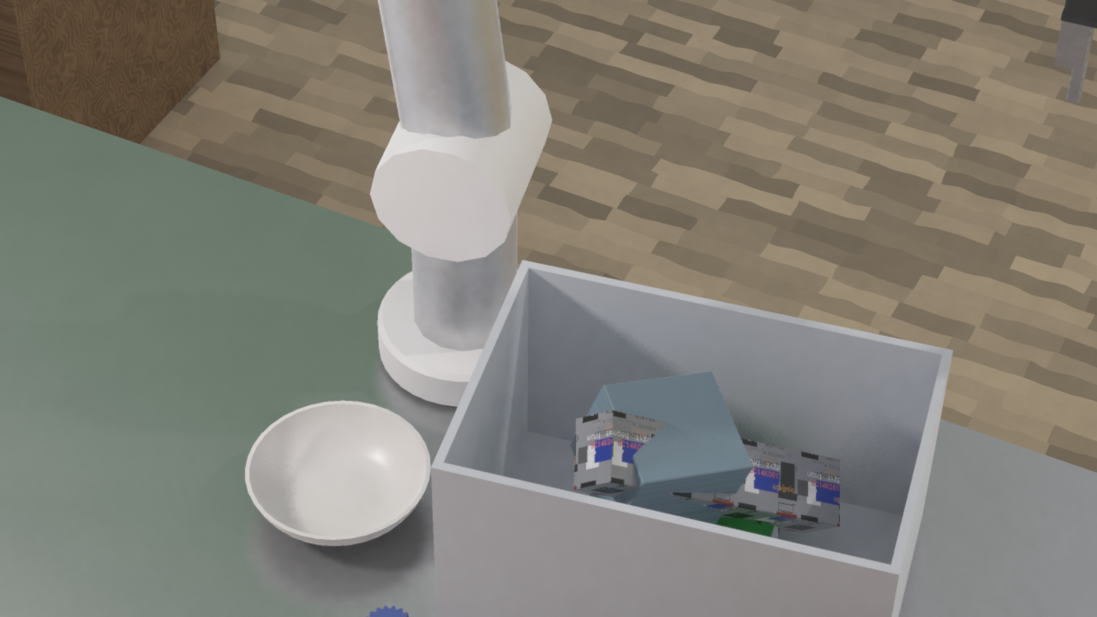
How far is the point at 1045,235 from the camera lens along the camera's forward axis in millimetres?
3125

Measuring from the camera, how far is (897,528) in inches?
65.97

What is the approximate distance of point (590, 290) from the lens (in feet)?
5.31

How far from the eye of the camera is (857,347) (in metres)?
1.58

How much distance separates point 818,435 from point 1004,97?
1780 mm

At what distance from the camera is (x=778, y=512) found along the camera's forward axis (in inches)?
62.02

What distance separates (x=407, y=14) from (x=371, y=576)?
394 millimetres

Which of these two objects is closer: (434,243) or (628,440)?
(628,440)

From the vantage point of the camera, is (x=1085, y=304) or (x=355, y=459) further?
(x=1085, y=304)

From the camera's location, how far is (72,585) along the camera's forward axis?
5.365 feet

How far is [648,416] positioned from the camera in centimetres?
152.9

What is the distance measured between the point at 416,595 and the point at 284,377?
0.769ft

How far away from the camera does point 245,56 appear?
3.38m

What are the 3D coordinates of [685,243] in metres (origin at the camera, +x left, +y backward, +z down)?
(-0.180, -3.106, -0.085)

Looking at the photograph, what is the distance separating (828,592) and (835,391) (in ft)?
0.65

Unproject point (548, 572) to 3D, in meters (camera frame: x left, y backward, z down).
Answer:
(0.000, -1.528, 0.171)

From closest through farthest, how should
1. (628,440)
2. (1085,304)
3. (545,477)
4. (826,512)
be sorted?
(628,440) < (826,512) < (545,477) < (1085,304)
